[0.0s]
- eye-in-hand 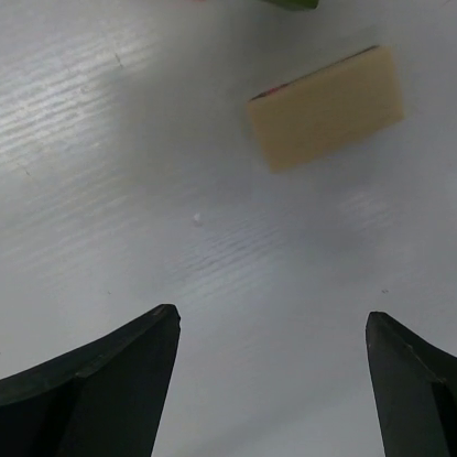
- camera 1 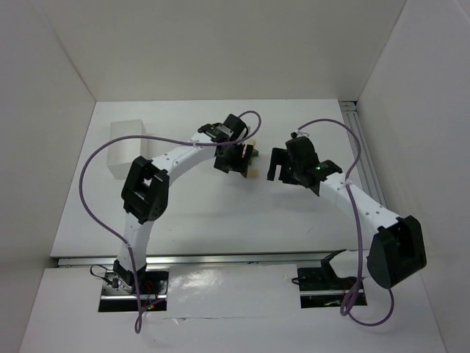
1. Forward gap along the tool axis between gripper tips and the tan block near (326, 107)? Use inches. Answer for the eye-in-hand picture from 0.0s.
About 3.1 inches
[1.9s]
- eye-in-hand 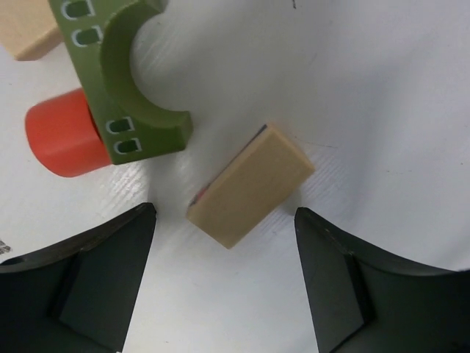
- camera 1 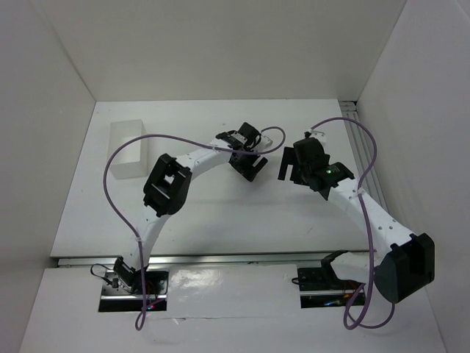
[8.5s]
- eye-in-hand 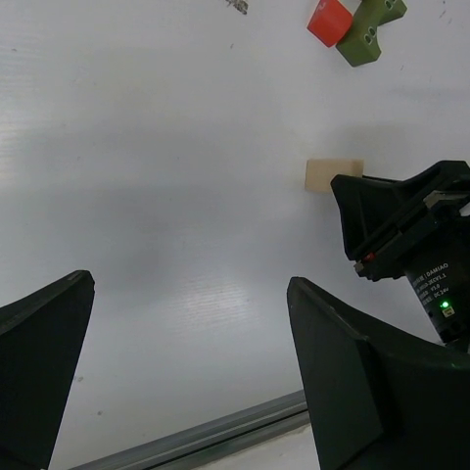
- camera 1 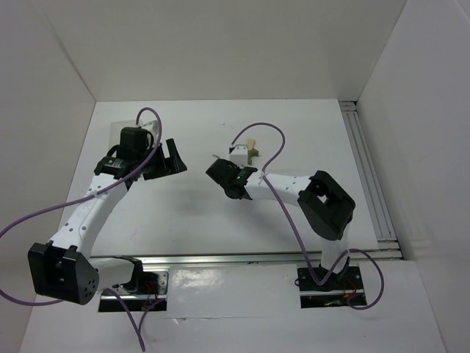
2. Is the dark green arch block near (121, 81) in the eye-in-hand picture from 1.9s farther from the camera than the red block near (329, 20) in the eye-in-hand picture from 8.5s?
No
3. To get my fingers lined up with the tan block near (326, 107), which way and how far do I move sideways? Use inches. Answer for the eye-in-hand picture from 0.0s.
Right by 0.8 inches
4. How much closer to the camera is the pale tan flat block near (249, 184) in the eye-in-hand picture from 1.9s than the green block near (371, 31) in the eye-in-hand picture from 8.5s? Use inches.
8.3 inches
